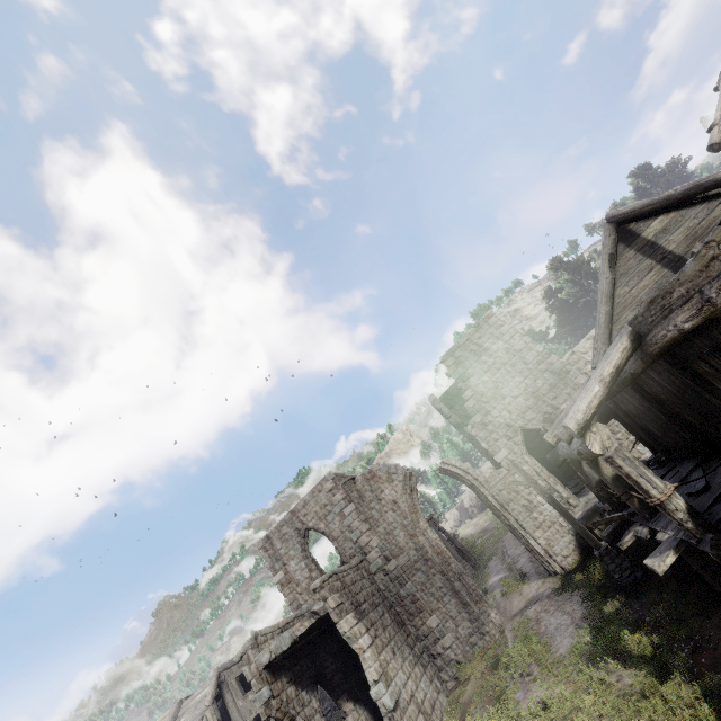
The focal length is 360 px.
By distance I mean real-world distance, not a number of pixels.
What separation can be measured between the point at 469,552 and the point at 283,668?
76.1ft

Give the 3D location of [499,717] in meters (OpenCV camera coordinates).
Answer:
(4.28, 10.96, 11.08)

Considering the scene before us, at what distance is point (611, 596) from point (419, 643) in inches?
341

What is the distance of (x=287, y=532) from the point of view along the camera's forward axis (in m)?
20.2

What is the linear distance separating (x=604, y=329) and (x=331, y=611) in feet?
45.4

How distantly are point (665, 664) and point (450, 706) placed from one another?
9712 millimetres

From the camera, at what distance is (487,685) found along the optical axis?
1309 cm

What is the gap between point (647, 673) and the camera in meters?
8.02

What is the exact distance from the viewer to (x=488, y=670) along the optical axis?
1395 cm

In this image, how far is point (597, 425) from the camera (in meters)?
7.21

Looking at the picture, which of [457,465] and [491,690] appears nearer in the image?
[491,690]

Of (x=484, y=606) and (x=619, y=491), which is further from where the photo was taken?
(x=484, y=606)

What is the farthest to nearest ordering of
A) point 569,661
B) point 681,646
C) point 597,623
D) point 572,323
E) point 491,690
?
point 572,323 > point 491,690 > point 597,623 > point 569,661 > point 681,646

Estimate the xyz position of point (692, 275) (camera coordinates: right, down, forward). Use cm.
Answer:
(478, -122, 519)

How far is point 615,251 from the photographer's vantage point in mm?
12125

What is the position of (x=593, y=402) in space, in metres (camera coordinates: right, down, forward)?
(4.62, 0.84, 7.15)

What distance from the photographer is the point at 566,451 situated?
991 centimetres

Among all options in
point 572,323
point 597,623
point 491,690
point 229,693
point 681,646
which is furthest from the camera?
point 572,323

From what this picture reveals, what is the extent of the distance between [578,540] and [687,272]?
48.8 feet

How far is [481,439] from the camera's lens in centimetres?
1867

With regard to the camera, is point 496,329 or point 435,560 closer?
point 435,560

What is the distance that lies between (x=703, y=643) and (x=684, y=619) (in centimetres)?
103

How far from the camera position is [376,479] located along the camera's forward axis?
19844 millimetres
